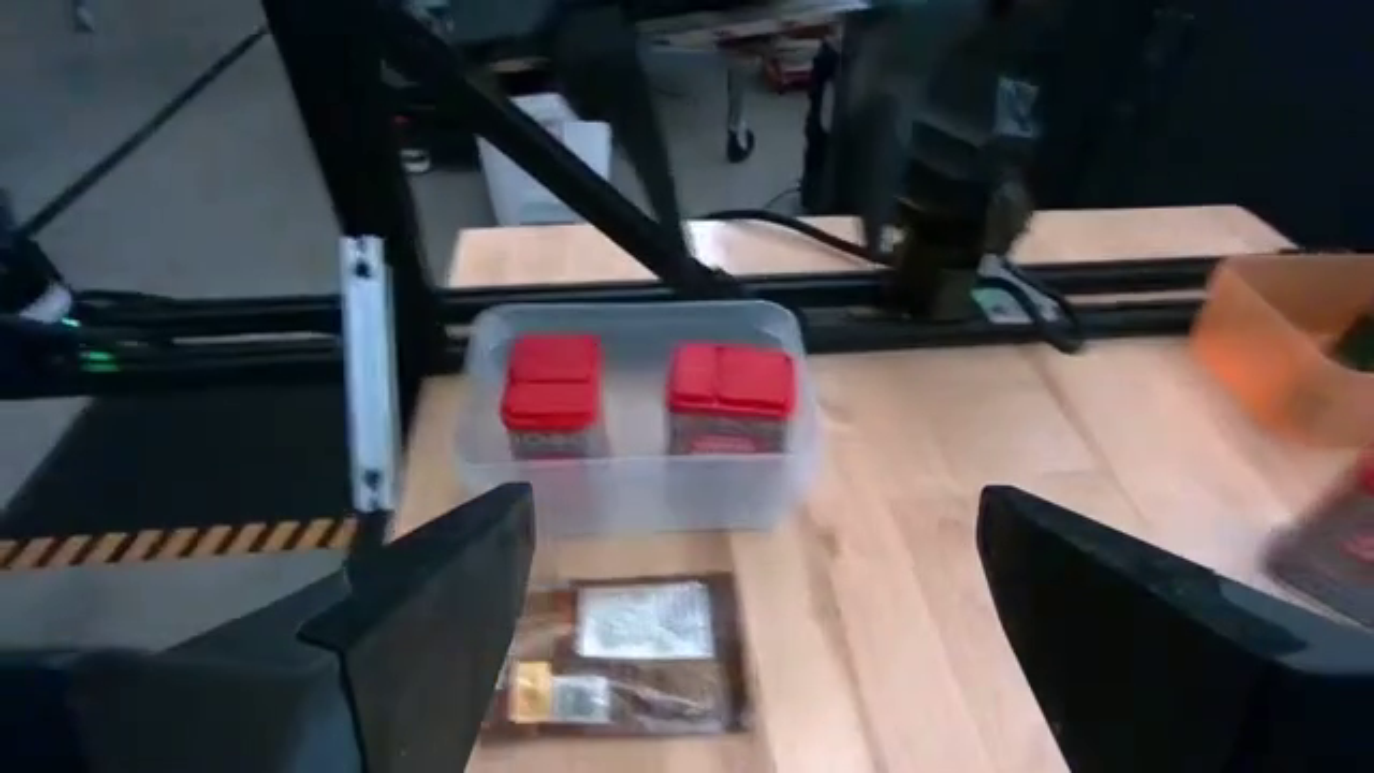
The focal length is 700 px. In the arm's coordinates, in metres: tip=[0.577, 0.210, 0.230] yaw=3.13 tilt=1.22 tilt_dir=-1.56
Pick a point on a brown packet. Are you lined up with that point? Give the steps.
Brown packet: at (627, 647)
Spot straight below the gripper: below the image
Error right in the image ≈ -0.051 m
Error up in the image ≈ 0.094 m
Image right, in the arm's axes = (cos(yaw), sin(yaw)) = (cos(3.13), sin(3.13)) = (-1.000, 0.012)
Image up, in the arm's axes = (-sin(yaw), cos(yaw)) = (-0.012, -1.000)
Move = error right × image right + error up × image up = -0.051 × (-1.000, 0.012) + 0.094 × (-0.012, -1.000) = (0.050, -0.095) m
New position = tip + move = (0.577, 0.210) + (0.050, -0.095) = (0.627, 0.115) m
Distance to move = √(0.050² + (-0.095)²) = 0.107 m
Lined up (within 0.02 m)? 0.107 ≥ 0.02, so no
